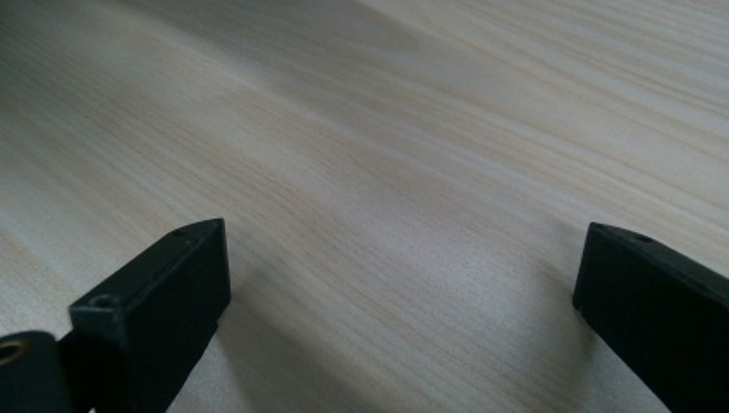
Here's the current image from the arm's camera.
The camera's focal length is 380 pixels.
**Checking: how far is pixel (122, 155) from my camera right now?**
12.0 cm

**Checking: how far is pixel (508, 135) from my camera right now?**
12.4 cm

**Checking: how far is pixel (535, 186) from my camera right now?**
11.6 cm

